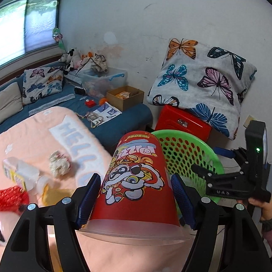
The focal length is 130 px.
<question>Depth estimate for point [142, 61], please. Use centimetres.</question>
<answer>95.1</answer>
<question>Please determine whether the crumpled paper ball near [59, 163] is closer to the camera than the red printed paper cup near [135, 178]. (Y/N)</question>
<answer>N</answer>
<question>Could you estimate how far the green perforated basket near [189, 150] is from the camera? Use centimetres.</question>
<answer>42.2</answer>
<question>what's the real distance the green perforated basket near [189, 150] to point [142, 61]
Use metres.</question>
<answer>0.870</answer>
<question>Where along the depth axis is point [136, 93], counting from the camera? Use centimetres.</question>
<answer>107.5</answer>
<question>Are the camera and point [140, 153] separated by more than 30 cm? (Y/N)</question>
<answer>N</answer>
